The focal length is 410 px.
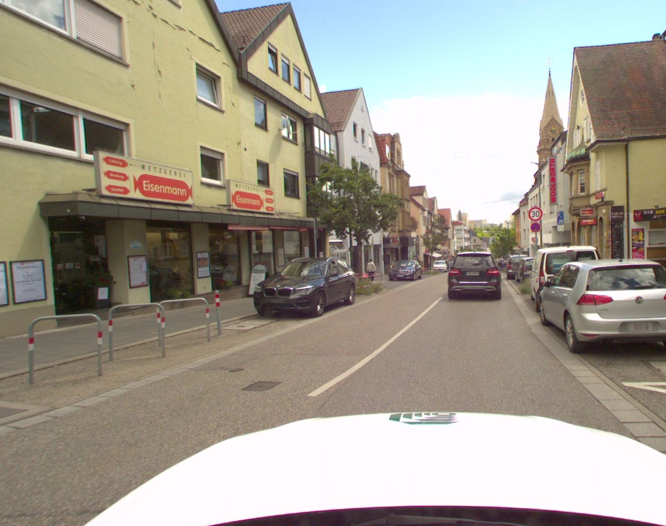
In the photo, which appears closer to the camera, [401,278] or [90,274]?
[90,274]

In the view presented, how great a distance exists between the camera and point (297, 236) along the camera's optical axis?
22.6 metres

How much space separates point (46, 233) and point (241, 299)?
6.93 metres

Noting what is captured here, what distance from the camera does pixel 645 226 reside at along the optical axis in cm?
1871

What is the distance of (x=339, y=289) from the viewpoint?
44.8 ft

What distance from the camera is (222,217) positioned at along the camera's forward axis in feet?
47.7

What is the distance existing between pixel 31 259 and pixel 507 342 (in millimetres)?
10140

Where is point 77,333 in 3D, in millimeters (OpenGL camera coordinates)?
(-5223, -1464, -10062)

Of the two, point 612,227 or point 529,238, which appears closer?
point 612,227

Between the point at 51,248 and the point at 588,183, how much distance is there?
25.0 m

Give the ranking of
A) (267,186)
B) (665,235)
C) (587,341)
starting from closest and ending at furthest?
(587,341)
(267,186)
(665,235)

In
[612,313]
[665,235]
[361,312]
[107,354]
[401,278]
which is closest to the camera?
[612,313]

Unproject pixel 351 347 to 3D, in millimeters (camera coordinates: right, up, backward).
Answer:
(391, -1490, -7374)

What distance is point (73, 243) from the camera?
13570 mm

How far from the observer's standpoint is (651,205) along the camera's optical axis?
18.5m

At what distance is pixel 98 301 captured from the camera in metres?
12.4

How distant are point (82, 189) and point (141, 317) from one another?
3.43 metres

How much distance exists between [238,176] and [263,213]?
1737 millimetres

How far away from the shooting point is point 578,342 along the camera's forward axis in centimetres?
565

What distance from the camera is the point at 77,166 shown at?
37.2 ft

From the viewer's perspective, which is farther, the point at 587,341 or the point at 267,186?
the point at 267,186

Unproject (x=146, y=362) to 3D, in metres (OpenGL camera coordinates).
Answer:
(-2.91, -1.59, -7.47)

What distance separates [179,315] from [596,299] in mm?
10650
